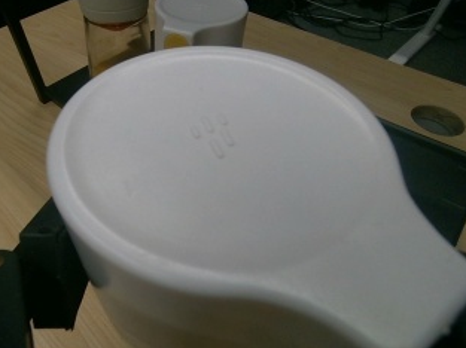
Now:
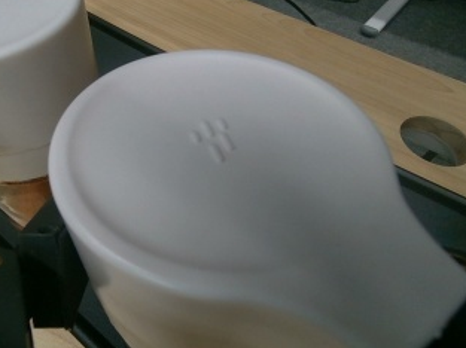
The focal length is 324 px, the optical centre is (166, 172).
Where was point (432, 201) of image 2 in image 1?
[432, 151]
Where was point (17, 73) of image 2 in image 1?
[228, 32]
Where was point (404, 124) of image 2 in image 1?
[413, 109]
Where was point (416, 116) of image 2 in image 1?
[423, 105]
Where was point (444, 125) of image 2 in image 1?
[444, 111]
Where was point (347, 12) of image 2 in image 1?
[370, 49]
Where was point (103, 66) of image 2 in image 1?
hidden
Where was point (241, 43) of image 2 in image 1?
[291, 55]
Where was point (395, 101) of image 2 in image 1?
[407, 95]
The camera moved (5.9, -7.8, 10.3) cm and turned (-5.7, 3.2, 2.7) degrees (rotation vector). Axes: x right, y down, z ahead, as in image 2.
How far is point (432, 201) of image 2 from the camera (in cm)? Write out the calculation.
Same point in image 1: (432, 151)
Lens distortion: small
Corrected for the turn = (432, 151) rotated by (5.7, -3.2, -2.7) degrees = (404, 108)
Disparity in y = 108 − 201 = -93 px
Pixels from centre = 108 − 172 = -64 px
Depth = (focal length × move down − pixels from centre × move ahead) / disparity = (324 × (-7.8) − (-64) × 10.3) / (-93) = (-2527.2 − (-659.2)) / (-93) = -1868 / (-93) = 20.1 cm
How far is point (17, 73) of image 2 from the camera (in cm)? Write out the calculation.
Same point in image 1: (228, 32)
Lens distortion: small
Corrected for the turn = (228, 32) rotated by (5.7, -3.2, -2.7) degrees = (204, -9)
Disparity in x = 204 − 17 = 187 px
Pixels from centre = 204 − 166 = 38 px
Depth = (focal length × move right − pixels from centre × move ahead) / disparity = (324 × 5.9 − 38 × 10.3) / 187 = (1911.6 − 391.4) / 187 = 1520.2 / 187 = 8.1 cm
